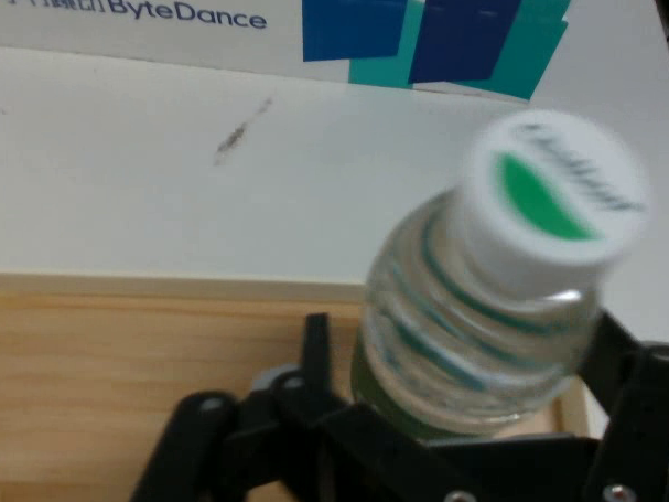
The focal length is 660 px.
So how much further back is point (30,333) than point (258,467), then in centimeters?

roughly 15.1 cm

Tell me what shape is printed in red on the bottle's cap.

The leaf-like shape on it is green, not red.

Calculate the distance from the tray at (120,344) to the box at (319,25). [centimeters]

roughly 17.2 cm

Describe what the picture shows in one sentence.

A black robotic gripper is around a clear plastic bottle with a white cap, over a light wooden surface beside a white area with a ByteDance sign.

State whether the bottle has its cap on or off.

The bottle has its cap on.

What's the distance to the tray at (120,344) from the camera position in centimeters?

roughly 28.5 cm

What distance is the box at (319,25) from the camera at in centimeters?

roughly 31.8 cm

